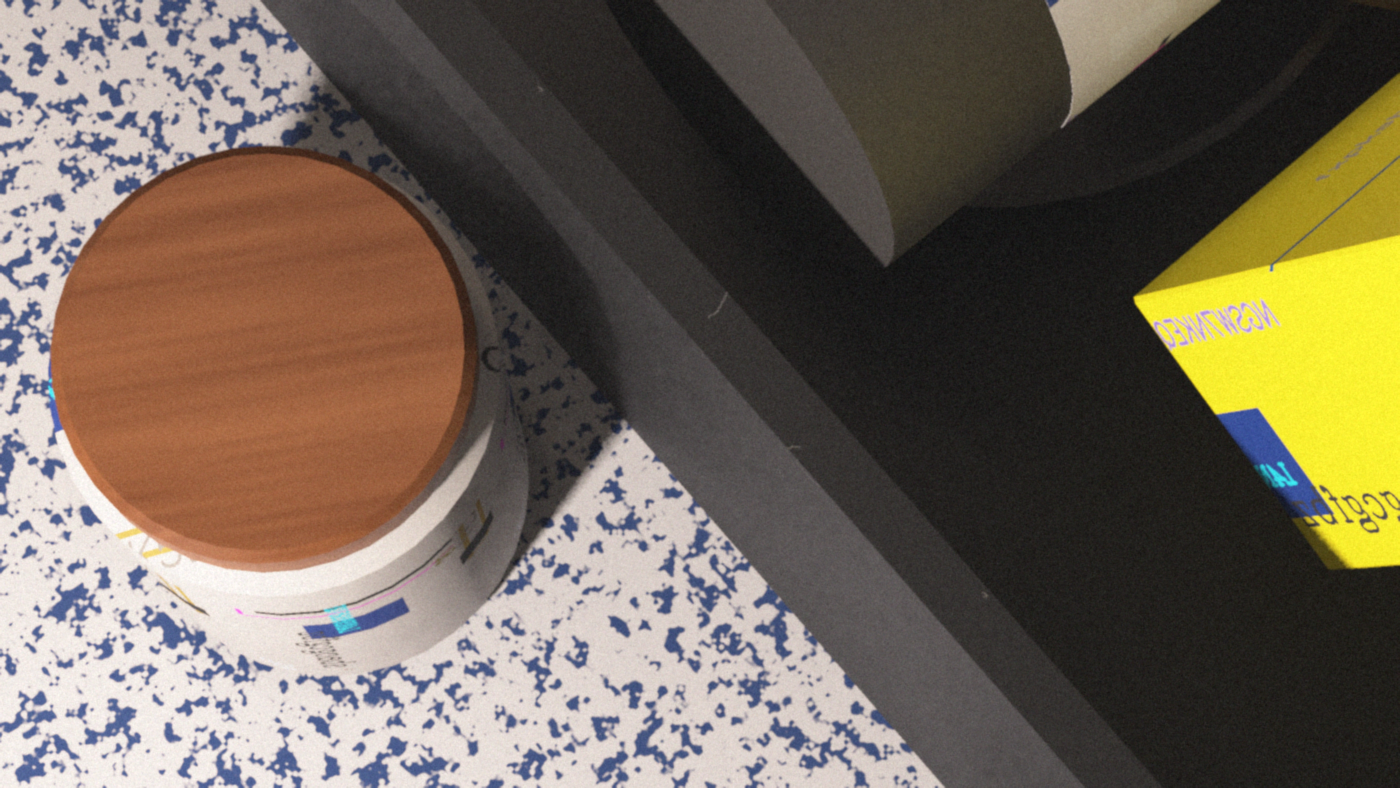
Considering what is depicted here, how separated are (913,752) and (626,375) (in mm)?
106

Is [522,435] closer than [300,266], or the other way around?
[300,266]

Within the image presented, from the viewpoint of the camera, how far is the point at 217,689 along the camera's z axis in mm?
855

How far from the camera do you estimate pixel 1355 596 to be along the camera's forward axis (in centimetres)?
85.5

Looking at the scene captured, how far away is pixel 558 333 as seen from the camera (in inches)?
33.65

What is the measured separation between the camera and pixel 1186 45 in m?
0.858

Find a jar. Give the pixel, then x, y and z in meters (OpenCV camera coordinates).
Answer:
[292,408], at (-0.070, 0.003, 0.719)

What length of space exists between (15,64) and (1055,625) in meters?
0.248

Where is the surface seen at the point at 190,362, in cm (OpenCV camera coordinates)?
(-8.8, -0.5, 72.0)

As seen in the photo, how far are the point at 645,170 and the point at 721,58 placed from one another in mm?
163

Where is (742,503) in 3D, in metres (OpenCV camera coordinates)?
(0.008, 0.021, 0.797)

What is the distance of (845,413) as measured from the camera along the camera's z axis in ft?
2.829

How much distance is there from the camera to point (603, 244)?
703 mm

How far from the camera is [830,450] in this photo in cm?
69.1

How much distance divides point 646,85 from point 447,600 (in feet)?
0.422

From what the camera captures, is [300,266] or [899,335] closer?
[300,266]

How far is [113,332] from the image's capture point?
0.721 metres

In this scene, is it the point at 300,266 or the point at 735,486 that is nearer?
the point at 300,266
